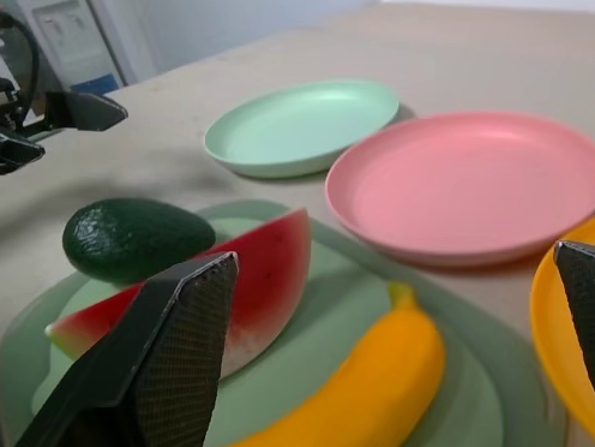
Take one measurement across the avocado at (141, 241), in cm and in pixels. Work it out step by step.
Actual size ~ 8.6 cm
Endpoints: (62, 241), (214, 241)
Size in the image = 214 - 62 = 152 px
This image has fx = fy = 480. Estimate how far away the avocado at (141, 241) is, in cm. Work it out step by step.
Distance = focal length * actual size / size in the image = 480 * 8.6 / 152 = 27.2 cm
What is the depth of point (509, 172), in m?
0.329
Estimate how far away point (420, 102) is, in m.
0.477
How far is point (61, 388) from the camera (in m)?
0.059
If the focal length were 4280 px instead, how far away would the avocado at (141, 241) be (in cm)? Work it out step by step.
Distance = focal length * actual size / size in the image = 4280 * 8.6 / 152 = 242.2 cm
